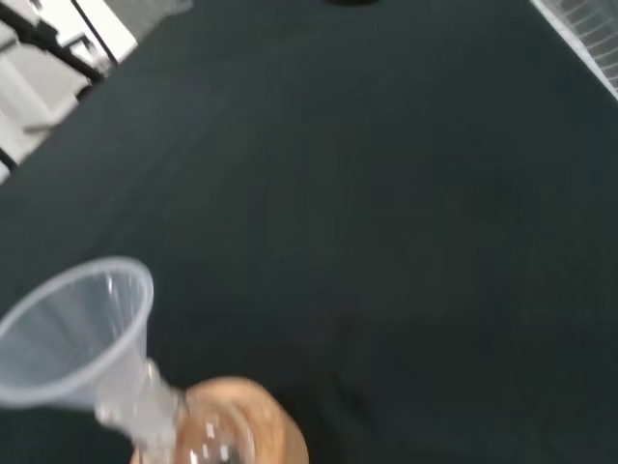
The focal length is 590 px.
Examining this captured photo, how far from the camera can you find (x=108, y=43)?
9.516ft

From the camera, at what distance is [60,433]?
350 millimetres

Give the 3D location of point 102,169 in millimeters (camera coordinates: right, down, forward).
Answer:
(-201, -61, 571)

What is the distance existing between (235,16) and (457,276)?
1.759 ft

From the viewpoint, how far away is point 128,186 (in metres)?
0.528

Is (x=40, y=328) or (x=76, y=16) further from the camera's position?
(x=76, y=16)

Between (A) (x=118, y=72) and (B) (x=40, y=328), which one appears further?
(A) (x=118, y=72)

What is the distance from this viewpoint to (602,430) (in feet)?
0.780

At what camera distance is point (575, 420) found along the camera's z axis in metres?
0.245

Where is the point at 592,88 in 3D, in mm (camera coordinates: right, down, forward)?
(181, -94, 385)

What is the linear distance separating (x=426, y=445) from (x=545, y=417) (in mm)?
51

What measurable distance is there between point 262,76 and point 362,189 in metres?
0.236

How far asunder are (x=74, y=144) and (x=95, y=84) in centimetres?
14.5

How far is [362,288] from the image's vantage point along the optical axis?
1.109 ft

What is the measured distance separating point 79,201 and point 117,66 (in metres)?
0.296

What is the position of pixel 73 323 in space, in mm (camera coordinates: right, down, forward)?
(-89, 34, 222)

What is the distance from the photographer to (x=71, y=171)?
1.948 ft

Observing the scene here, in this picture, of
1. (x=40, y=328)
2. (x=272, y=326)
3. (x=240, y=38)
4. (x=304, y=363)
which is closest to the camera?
(x=40, y=328)

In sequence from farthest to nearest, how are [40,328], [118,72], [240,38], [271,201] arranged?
[118,72] > [240,38] > [271,201] > [40,328]

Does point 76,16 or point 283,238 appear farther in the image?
point 76,16

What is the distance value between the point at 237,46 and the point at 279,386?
0.459 meters

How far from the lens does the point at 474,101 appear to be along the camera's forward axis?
0.422 meters

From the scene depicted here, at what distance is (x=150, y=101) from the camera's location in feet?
2.120
